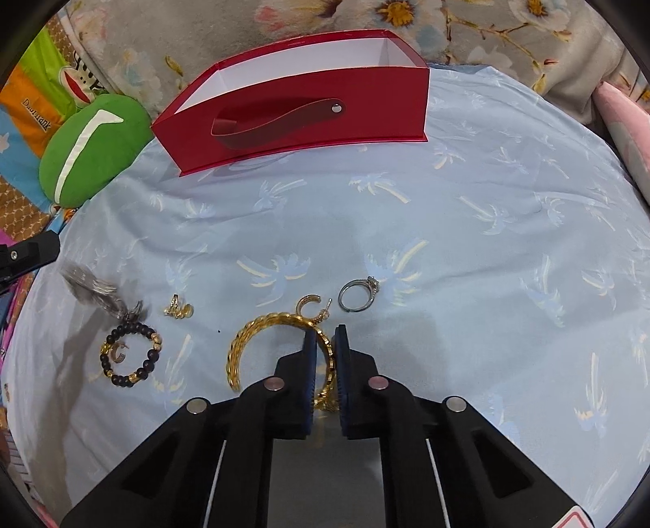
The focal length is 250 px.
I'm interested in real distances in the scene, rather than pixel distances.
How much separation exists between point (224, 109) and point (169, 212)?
0.422ft

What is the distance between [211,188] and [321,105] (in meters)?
0.147

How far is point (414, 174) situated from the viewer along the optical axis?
0.674 feet

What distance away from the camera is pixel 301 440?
99 mm

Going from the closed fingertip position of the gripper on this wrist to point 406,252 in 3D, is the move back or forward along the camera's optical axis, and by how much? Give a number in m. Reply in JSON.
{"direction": "forward", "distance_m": 0.026}

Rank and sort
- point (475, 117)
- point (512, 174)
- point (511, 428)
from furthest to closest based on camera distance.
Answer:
point (475, 117) > point (512, 174) > point (511, 428)

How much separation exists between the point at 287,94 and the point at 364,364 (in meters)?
0.245

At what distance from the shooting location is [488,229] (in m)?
0.157

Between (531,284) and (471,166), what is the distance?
5.55 inches

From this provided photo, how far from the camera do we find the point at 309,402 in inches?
2.97

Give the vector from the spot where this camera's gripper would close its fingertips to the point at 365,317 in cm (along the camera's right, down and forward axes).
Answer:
(2.0, -1.2, 0.4)

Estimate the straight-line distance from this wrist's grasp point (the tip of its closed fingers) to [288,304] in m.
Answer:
0.034

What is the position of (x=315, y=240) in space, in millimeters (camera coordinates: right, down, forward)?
(-8, -22, 173)

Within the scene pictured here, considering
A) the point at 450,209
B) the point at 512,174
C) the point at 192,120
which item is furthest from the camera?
the point at 192,120

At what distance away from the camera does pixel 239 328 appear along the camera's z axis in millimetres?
141

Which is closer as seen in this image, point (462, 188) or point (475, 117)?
point (462, 188)

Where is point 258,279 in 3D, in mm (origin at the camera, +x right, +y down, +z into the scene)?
(-44, 4, 161)

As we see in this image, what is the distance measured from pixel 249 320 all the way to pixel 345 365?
0.073m

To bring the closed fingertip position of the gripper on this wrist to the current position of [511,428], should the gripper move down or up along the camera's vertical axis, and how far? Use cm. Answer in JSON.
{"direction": "down", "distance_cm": 4.1}

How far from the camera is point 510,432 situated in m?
0.081

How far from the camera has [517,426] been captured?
8.2cm

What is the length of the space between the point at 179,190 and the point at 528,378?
37.1cm

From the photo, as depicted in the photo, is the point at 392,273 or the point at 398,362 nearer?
the point at 398,362

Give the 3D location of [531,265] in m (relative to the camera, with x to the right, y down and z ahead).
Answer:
(0.142, -0.006, 0.133)

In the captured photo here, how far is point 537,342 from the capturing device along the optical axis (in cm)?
10.4

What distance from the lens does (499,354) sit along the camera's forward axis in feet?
0.350

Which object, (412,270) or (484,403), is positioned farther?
(412,270)
